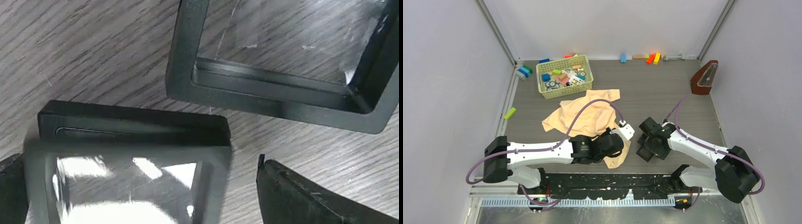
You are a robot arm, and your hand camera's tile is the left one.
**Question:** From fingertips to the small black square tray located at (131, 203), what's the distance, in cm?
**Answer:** 1.5

